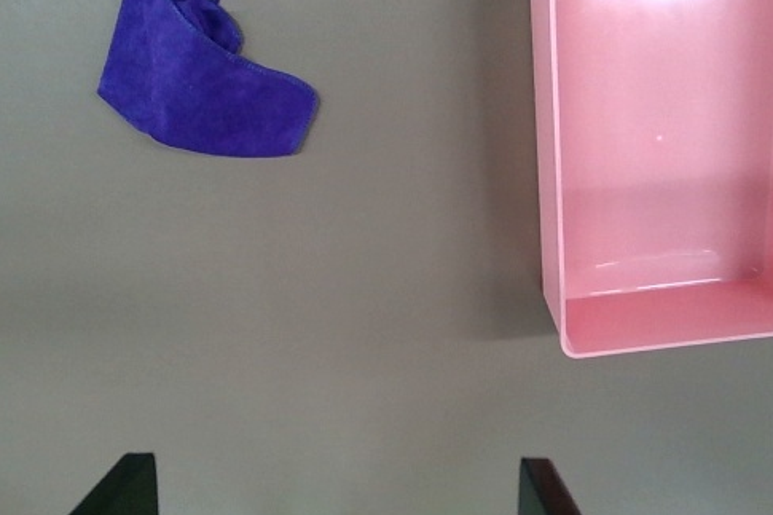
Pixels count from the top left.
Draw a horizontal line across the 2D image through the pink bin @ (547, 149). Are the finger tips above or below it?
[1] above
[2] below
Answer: [2] below
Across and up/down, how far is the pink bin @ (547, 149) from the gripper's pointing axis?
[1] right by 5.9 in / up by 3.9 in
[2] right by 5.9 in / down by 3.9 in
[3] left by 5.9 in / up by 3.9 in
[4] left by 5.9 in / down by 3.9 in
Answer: [1] right by 5.9 in / up by 3.9 in
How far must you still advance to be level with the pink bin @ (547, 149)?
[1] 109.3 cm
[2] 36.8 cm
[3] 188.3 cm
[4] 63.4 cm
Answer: [2] 36.8 cm
